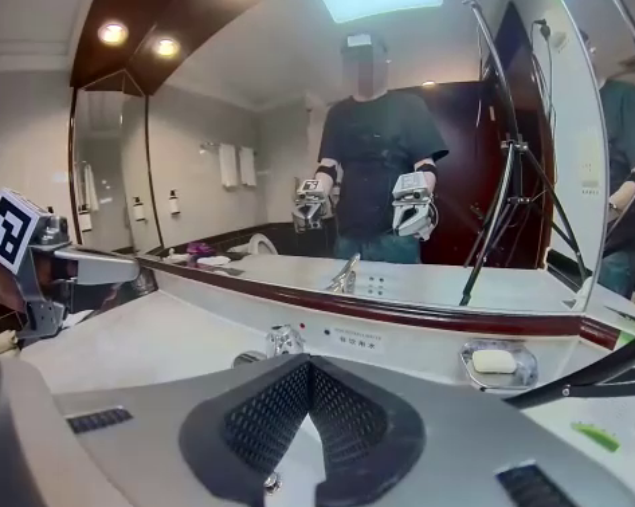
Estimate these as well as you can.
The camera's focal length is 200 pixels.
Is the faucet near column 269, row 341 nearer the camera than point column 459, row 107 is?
yes
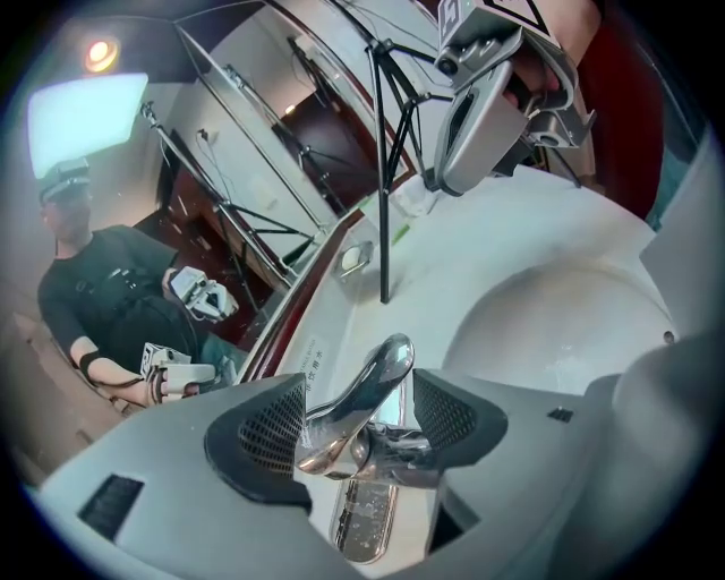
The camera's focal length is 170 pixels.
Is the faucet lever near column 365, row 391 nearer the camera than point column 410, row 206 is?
yes
